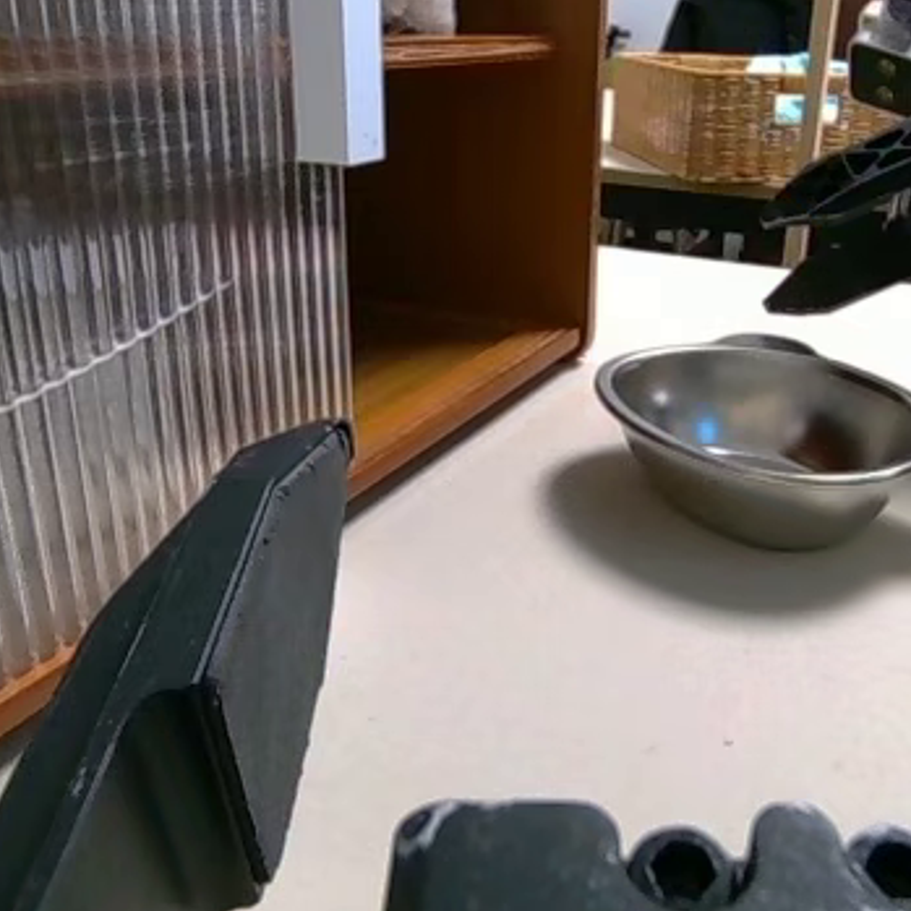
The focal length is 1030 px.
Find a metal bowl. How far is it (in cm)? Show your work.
Position in the image: (781, 447)
Opposite edges: (598, 372), (888, 492)
Span in pixels = √((888 − 598)² + (492 − 372)²) = 314 px
Actual span ≈ 12.7 cm
Depth = focal length × actual span ÷ span in pixels = 1030 × 12.7 ÷ 314 = 41.7 cm
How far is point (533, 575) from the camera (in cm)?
36.7
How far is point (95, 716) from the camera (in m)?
0.066
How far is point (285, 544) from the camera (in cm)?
8.5
